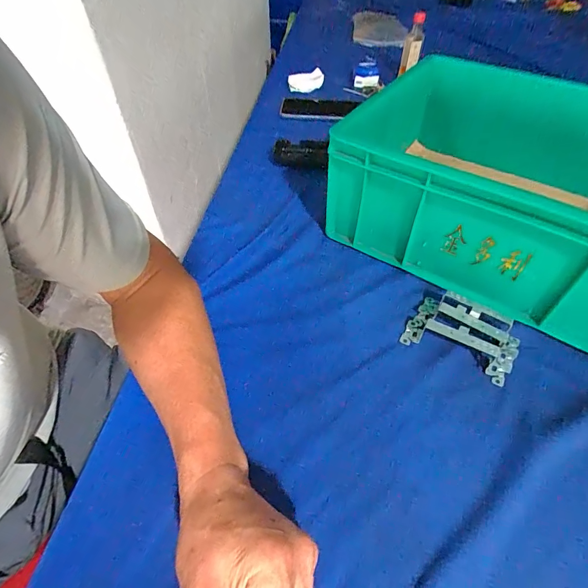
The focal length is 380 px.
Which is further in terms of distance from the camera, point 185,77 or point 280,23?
point 280,23

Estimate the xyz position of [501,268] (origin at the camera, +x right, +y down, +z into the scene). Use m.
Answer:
(0.217, -0.026, 0.395)

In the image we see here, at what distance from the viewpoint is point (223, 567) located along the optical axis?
0.213m

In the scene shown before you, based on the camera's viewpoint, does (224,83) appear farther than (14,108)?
Yes

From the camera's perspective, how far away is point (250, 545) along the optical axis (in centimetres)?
21.4

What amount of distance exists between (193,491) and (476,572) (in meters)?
0.212

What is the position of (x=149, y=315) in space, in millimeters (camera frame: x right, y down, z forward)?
(-132, 20, 345)

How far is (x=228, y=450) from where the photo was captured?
0.288m

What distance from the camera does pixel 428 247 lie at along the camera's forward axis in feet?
1.425

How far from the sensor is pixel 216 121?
105.1cm

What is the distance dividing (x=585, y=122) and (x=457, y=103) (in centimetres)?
17.8

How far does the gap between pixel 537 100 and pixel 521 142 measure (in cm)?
11.4

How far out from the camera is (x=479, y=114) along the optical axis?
58.3 centimetres

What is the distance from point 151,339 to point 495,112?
23.01 inches

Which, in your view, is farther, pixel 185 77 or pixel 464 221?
pixel 185 77

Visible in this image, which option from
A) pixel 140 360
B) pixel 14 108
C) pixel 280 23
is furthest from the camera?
pixel 280 23

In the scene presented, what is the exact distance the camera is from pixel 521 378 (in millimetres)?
375

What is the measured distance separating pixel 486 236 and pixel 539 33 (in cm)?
166.3

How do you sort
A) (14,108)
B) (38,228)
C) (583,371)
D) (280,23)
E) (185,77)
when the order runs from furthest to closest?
(280,23) > (185,77) > (583,371) > (38,228) > (14,108)

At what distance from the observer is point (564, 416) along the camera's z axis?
0.346 m

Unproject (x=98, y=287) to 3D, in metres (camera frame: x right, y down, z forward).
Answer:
(-0.163, -0.005, 0.313)

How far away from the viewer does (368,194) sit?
0.436 m

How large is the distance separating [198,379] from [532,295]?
0.348m
